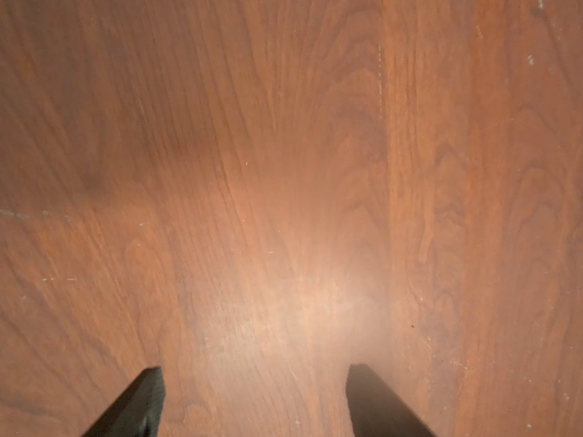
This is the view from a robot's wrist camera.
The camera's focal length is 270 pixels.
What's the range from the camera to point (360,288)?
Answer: 19.7 centimetres
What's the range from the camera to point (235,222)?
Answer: 15.7 centimetres
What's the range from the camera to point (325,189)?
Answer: 17.0 centimetres
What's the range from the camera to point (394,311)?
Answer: 21.2 centimetres
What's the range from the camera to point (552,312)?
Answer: 26.6 centimetres
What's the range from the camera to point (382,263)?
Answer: 19.8 centimetres
